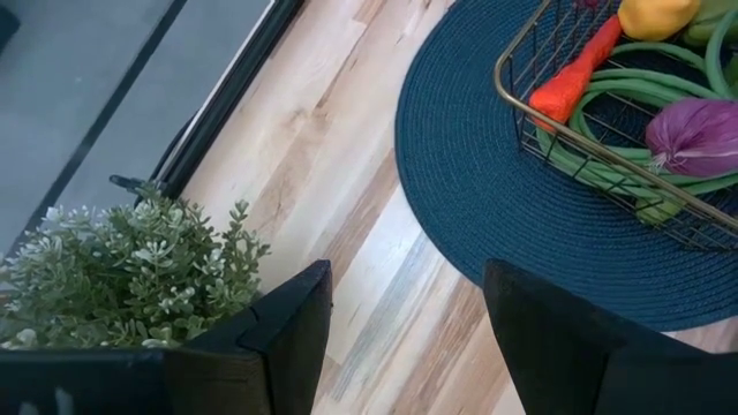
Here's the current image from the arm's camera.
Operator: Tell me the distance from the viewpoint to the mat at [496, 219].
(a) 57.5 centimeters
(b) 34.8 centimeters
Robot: b
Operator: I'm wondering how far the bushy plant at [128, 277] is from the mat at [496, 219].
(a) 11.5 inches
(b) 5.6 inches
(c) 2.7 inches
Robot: a
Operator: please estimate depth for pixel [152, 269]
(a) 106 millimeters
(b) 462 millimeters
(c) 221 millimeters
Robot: c
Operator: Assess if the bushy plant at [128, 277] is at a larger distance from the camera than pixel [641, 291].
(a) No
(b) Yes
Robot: a
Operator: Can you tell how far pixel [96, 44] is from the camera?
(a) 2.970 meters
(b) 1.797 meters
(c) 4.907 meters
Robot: b
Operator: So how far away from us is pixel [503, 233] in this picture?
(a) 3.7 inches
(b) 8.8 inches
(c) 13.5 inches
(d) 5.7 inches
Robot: c
